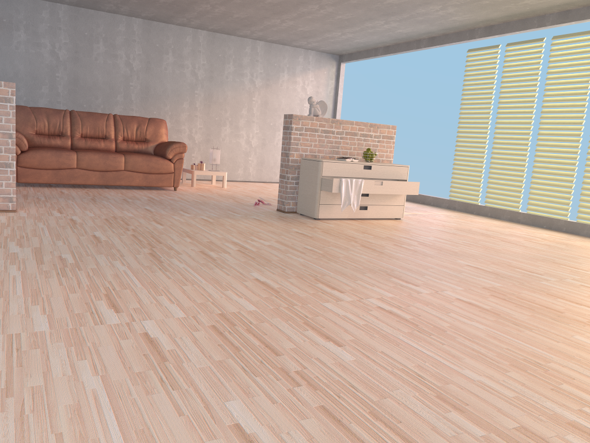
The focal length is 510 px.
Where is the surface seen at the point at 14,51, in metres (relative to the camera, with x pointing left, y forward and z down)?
(3.94, 7.18, -2.39)

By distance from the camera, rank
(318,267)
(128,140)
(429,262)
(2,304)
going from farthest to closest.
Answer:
1. (128,140)
2. (429,262)
3. (318,267)
4. (2,304)

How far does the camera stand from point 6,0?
703 cm

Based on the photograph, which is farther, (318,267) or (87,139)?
(87,139)

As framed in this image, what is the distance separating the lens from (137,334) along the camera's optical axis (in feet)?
6.28

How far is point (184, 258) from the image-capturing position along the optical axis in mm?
3159

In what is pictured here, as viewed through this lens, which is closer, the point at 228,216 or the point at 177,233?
the point at 177,233

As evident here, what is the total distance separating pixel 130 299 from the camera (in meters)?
2.31

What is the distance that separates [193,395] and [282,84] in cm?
832

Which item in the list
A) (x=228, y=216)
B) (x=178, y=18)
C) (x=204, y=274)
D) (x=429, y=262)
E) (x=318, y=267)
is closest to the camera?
(x=204, y=274)

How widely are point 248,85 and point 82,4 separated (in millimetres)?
2856

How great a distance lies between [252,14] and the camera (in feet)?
23.2

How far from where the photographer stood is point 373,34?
7.74 metres

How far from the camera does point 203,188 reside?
296 inches

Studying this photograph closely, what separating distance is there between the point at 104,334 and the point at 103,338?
40 millimetres

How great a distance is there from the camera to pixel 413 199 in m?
7.94

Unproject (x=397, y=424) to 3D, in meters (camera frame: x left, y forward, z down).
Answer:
(-0.29, 1.43, 0.57)

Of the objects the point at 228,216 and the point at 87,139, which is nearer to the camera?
the point at 228,216

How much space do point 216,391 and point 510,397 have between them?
933mm

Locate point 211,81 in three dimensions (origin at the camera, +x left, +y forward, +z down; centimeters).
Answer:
(141, 861, -235)

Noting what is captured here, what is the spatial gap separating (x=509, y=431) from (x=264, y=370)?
29.9 inches

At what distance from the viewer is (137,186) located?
7046 millimetres

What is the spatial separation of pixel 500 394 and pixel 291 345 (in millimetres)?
738
